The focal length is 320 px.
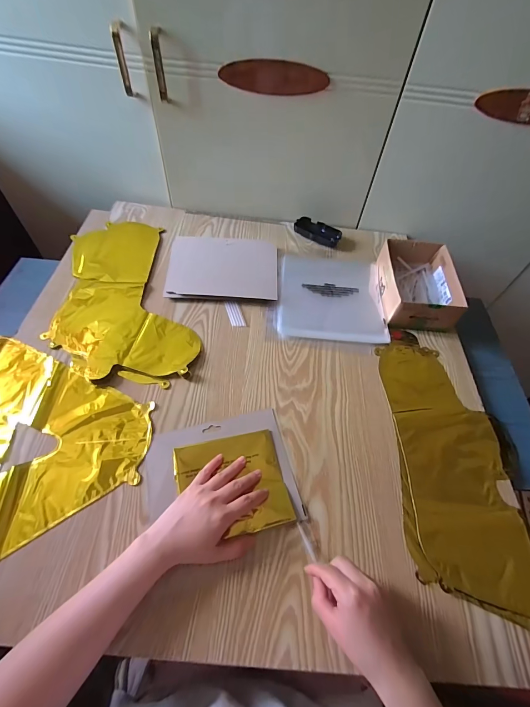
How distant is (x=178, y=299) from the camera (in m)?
0.63

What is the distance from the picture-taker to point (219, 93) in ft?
2.02

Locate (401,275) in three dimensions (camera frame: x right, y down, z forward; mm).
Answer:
(287, -163, 679)

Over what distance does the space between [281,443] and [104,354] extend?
32.9cm

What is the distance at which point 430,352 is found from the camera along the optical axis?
0.60 metres

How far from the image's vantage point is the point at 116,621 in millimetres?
328

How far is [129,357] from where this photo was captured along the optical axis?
21.45 inches

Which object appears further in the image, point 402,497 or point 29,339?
point 29,339

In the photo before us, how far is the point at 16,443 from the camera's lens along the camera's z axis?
458 millimetres

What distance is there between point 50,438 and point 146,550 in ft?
0.76

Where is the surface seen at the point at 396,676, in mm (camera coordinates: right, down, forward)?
(122, 299, 298)

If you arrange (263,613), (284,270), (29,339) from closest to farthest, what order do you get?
(263,613)
(29,339)
(284,270)

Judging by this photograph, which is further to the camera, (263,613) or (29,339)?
(29,339)

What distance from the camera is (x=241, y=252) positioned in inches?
27.81

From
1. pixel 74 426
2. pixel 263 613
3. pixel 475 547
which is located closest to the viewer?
pixel 263 613

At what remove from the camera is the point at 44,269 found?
72.9cm

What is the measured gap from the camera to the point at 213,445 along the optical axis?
1.521 ft

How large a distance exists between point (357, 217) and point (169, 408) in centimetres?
64.1

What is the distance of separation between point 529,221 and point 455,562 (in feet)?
2.63

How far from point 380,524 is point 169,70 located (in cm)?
82.2

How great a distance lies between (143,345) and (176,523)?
0.30 metres

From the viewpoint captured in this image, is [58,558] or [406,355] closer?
[58,558]

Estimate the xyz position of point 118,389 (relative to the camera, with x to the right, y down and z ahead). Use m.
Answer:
(-0.234, 0.058, 0.512)
